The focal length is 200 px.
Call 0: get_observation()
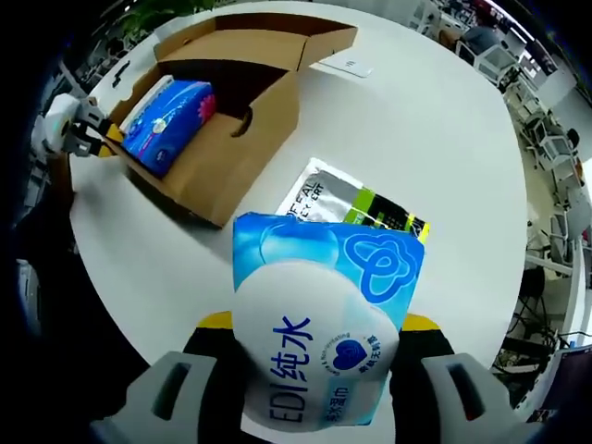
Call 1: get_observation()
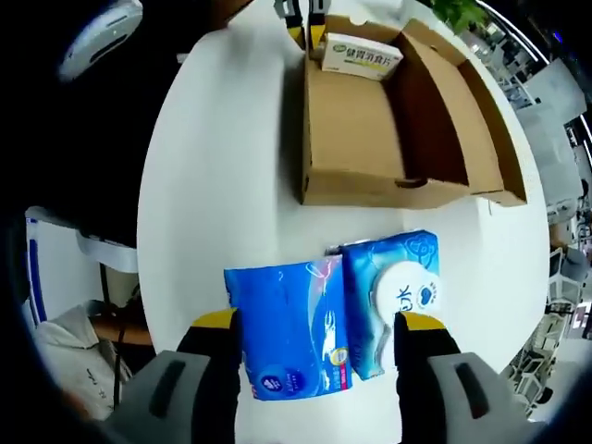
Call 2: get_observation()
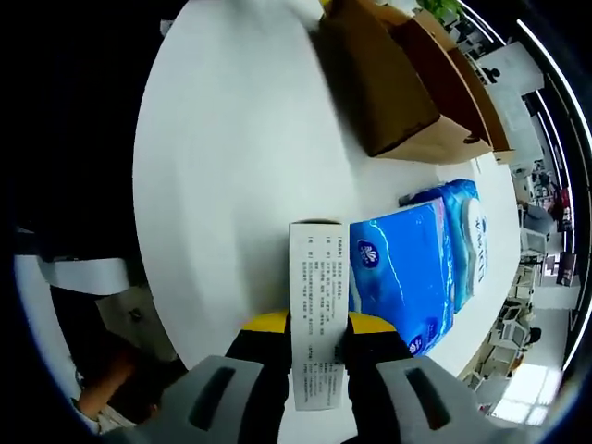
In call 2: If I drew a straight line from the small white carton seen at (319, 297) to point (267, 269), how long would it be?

7 cm

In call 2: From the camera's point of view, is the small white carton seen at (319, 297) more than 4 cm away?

yes

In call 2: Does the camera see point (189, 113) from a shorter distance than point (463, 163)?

yes

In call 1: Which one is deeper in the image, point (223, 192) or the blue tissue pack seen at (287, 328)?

point (223, 192)

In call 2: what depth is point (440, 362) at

22 cm

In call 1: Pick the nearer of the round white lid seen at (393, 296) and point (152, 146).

the round white lid seen at (393, 296)

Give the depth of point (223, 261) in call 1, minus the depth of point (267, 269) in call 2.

5 cm

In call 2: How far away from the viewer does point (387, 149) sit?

16 cm

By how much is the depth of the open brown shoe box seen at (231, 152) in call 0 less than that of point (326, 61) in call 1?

8 cm

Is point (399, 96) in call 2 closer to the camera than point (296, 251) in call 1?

yes

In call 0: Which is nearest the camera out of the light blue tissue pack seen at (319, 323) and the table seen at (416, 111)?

the light blue tissue pack

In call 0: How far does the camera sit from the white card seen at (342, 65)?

26 cm

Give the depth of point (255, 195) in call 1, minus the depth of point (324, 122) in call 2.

4 cm

